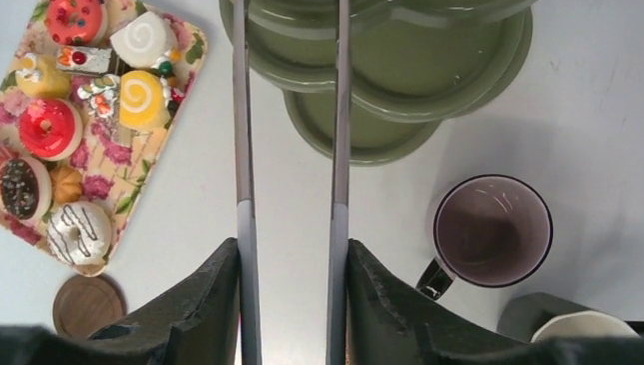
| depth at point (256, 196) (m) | 0.452 |
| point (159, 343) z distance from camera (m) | 0.060 |
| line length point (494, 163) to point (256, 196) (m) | 0.241 |
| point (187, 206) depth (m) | 0.460 |
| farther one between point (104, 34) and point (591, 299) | point (104, 34) |
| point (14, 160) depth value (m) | 0.440 |
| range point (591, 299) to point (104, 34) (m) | 0.573 |
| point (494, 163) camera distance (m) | 0.427 |
